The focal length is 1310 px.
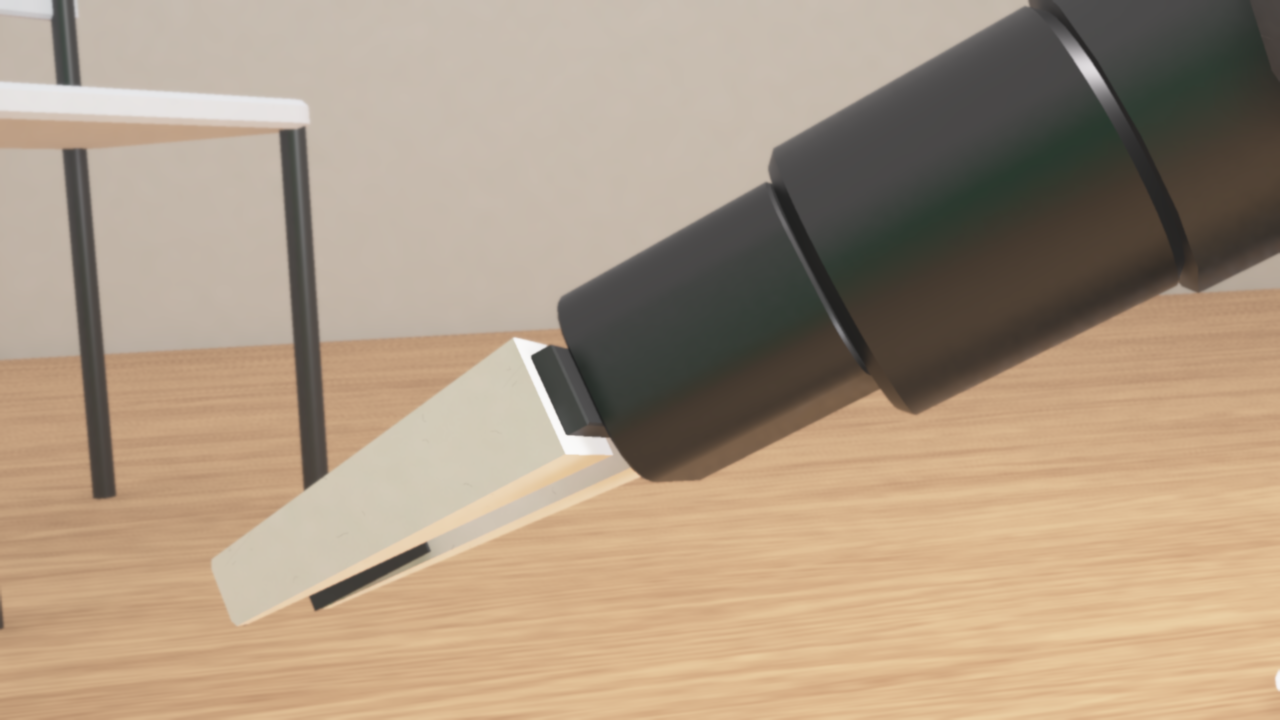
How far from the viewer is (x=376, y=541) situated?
29.8 centimetres

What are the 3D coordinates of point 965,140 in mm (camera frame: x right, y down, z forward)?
(66, -44, 265)

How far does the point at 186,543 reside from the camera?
1.388 meters

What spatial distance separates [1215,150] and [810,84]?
11.721ft

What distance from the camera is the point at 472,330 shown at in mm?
3602

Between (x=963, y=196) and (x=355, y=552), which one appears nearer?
(x=963, y=196)

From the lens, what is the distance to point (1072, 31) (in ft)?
0.868

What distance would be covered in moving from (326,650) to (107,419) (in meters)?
0.738

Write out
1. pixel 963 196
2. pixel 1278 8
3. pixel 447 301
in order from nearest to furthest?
pixel 1278 8
pixel 963 196
pixel 447 301

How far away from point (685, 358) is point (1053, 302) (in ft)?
0.252

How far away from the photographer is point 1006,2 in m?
3.822

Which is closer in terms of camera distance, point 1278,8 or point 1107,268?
point 1278,8

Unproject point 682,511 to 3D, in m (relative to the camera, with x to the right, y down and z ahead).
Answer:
(0.047, 0.167, 1.450)

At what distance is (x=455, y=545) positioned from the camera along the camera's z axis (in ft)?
1.142

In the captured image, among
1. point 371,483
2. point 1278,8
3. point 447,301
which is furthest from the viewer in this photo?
point 447,301

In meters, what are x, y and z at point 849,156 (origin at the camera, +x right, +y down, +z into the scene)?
(0.044, -0.043, 0.276)

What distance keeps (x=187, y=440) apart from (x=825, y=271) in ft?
6.287

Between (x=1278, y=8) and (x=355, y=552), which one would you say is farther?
(x=355, y=552)

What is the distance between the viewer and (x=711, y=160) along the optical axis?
3.690m

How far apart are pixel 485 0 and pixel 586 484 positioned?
10.993ft

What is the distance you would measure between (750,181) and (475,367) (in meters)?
3.492

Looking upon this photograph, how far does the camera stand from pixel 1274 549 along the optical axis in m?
1.216

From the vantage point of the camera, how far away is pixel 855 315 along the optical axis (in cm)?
27.1
